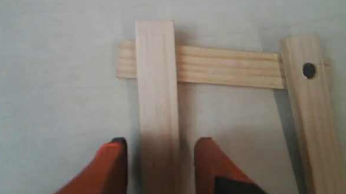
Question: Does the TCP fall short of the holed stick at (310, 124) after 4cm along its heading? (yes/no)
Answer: no

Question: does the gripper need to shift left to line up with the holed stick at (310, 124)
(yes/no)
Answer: no

